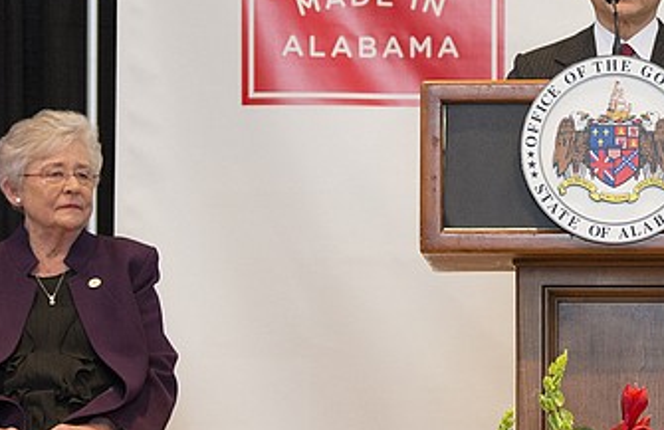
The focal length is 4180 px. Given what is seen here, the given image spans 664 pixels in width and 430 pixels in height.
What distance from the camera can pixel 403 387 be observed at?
33.7ft

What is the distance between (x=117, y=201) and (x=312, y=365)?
24.6 inches

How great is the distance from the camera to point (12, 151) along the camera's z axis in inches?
366

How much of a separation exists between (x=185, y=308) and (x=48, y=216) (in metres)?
1.06

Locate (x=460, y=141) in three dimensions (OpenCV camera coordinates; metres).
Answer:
(0.21, -0.12, 6.80)

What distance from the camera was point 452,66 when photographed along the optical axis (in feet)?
33.8

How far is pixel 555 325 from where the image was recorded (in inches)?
271

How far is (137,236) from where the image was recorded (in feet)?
33.7

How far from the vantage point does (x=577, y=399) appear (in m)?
6.87

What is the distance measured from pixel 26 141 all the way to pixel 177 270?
1.07 metres

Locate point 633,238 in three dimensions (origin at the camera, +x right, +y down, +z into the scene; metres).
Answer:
(0.48, 0.04, 6.64)

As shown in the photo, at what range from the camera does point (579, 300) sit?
6.90 metres

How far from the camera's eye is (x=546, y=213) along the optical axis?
6695mm

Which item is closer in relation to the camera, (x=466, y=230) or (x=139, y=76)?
(x=466, y=230)

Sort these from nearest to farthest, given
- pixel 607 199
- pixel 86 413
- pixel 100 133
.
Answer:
pixel 607 199, pixel 86 413, pixel 100 133

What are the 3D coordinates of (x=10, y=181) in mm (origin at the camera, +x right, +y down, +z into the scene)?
(-718, -75, 9352)

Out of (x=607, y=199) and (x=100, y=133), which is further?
(x=100, y=133)

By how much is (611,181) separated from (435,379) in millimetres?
3641

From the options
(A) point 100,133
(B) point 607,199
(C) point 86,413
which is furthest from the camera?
(A) point 100,133

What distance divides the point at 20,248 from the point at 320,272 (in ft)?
3.62

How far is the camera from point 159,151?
1027 cm

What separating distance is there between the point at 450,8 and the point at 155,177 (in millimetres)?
839

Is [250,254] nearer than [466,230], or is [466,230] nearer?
[466,230]
